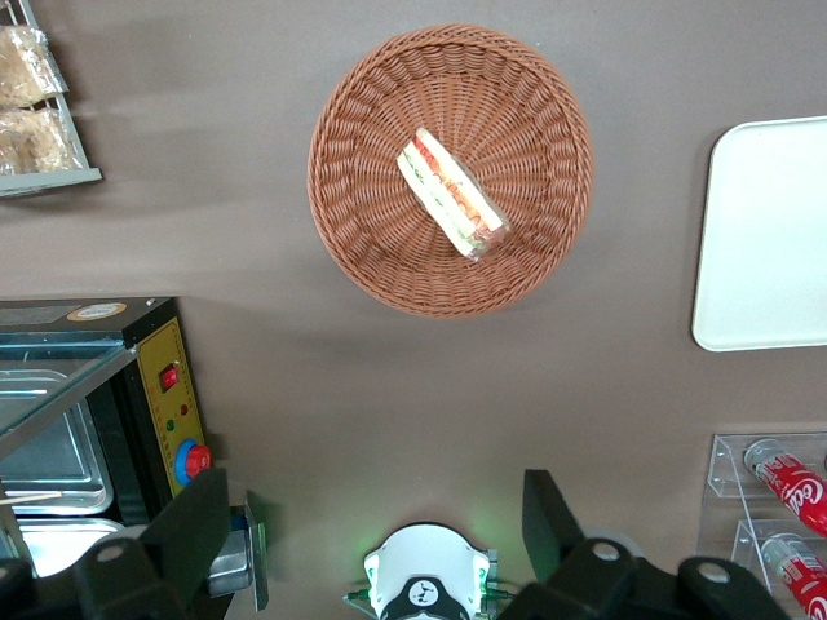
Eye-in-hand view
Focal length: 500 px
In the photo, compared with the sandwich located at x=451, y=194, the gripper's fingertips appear lower.
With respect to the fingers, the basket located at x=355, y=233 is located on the left.
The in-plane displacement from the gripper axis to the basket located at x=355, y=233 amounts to 5.5 centimetres left and 7.8 centimetres up.
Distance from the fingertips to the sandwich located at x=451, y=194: 36.3 centimetres.
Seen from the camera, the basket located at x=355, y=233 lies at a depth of 56.9 centimetres.
